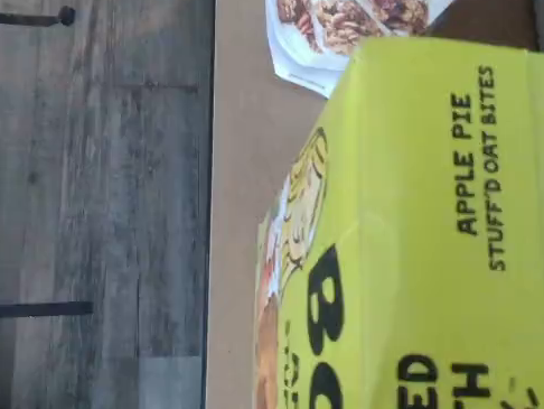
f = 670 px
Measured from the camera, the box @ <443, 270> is 12.1 centimeters away.
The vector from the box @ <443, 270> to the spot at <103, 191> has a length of 94.0 centimeters.
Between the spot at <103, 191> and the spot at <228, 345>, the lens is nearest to the spot at <228, 345>.
